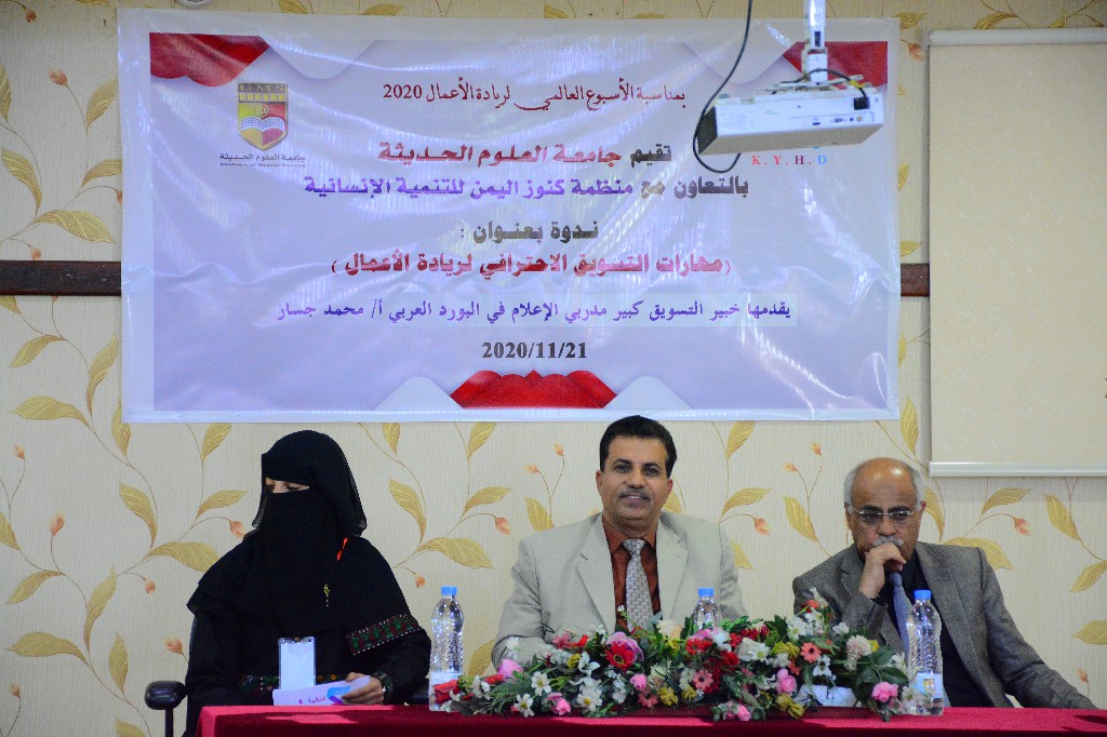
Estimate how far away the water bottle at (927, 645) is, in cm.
727.0
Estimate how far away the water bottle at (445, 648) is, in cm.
740.0
